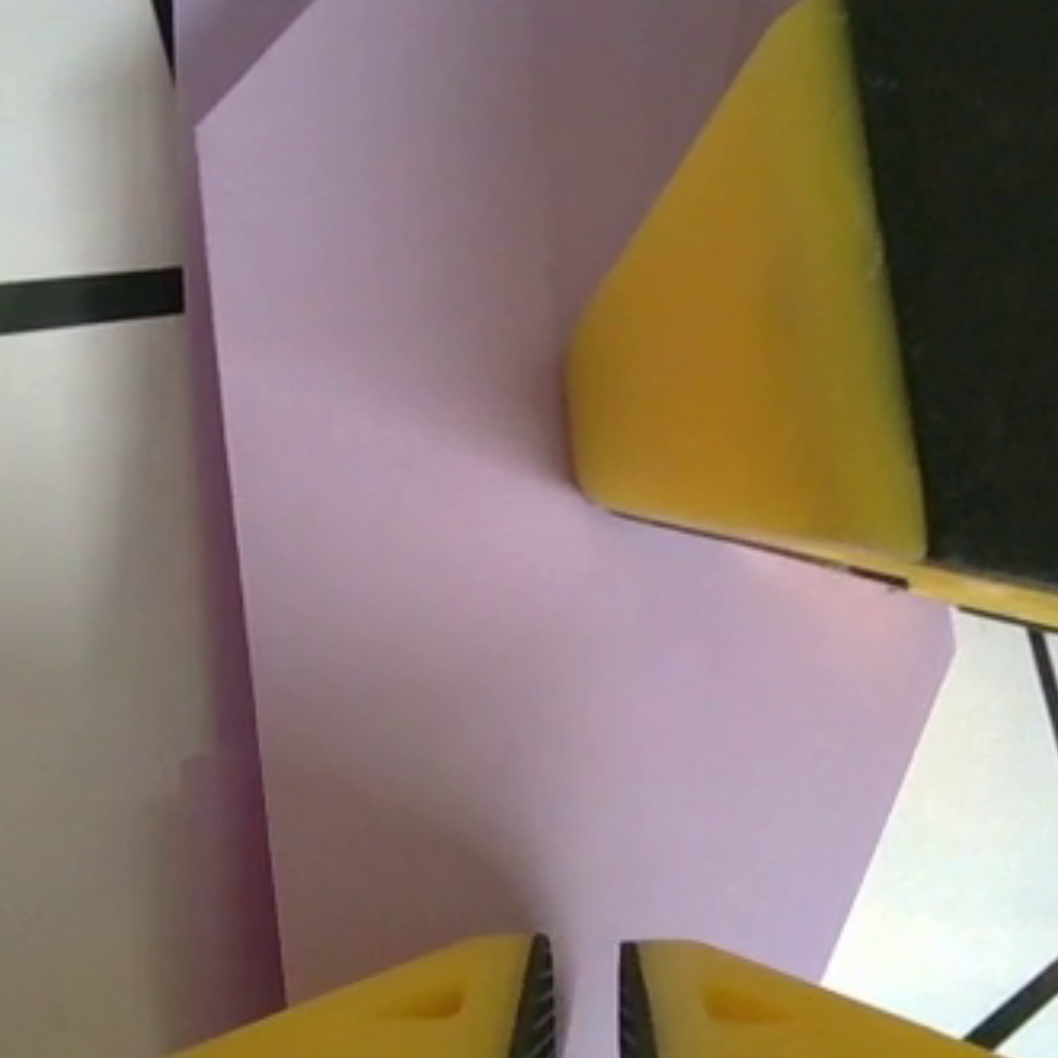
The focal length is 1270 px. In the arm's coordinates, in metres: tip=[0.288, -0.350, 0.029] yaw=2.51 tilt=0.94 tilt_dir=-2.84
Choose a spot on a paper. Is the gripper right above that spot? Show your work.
Paper: at (570, 720)
Spot straight below the gripper: (443, 974)
Error right in the image ≈ 0.013 m
Error up in the image ≈ 0.022 m
Image right, in the arm's axes = (cos(yaw), sin(yaw)) = (cos(2.51), sin(2.51)) = (-0.807, 0.590)
Image up, in the arm's axes = (-sin(yaw), cos(yaw)) = (-0.590, -0.807)
Move = error right × image right + error up × image up = 0.013 × (-0.807, 0.590) + 0.022 × (-0.590, -0.807) = (-0.023, -0.010) m
Goal = tip + move = (0.288, -0.350) + (-0.023, -0.010) = (0.265, -0.360) m
Distance to move = √((-0.023)² + (-0.010)²) = 0.025 m
Lined up (within 0.02 m)? 0.025 ≥ 0.02, so no
